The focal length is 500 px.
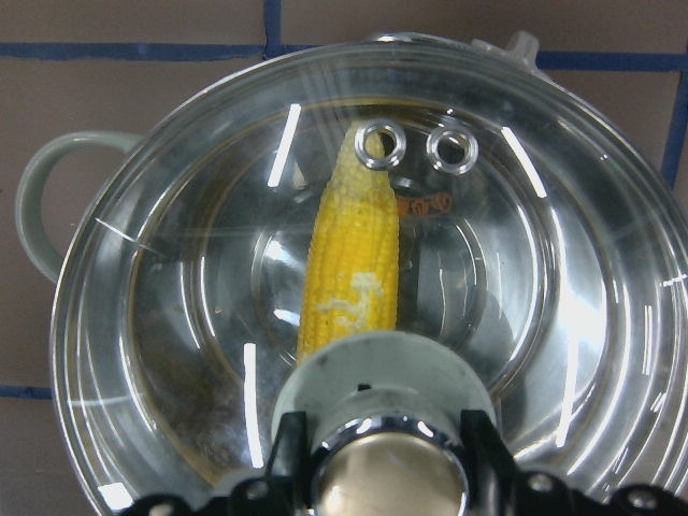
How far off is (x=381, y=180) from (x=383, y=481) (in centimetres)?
13.8

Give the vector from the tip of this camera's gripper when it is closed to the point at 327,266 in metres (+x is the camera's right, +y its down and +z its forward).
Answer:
(-0.021, -0.054, 0.073)

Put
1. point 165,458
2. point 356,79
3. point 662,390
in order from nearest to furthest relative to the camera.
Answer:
point 356,79 < point 662,390 < point 165,458

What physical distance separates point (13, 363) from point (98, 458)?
0.218 metres

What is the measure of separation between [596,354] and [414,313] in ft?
0.335

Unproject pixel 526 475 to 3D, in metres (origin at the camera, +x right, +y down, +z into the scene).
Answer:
(0.041, 0.049, 0.113)

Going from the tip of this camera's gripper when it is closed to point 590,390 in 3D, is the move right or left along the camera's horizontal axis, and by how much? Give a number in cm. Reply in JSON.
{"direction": "right", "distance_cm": 9.5}

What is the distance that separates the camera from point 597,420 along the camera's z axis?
21.4cm

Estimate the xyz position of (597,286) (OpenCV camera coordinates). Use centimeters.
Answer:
(10.4, 1.2, 20.7)

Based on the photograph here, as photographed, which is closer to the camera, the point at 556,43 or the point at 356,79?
the point at 356,79

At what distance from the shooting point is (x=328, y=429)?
0.440 ft

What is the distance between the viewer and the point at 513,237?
0.869 ft

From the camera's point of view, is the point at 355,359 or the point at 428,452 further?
the point at 355,359

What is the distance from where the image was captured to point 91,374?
0.203 meters

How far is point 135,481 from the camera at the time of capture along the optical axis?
8.20 inches

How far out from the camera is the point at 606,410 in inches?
8.29

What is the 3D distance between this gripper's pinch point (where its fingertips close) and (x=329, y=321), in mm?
83

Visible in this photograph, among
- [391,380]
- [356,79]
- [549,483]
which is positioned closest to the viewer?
[549,483]

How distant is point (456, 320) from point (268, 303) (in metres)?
0.110

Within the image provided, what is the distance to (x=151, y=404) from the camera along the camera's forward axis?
0.220m

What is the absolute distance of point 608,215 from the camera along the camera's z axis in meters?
0.186

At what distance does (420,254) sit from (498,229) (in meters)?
0.044

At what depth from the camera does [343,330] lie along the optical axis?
235 mm

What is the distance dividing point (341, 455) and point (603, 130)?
0.140m

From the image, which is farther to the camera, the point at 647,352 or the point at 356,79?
the point at 647,352

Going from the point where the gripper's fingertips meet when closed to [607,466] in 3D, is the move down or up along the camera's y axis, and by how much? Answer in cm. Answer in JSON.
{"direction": "down", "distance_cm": 2.9}

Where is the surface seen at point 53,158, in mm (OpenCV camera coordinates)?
(-115, -39, 196)
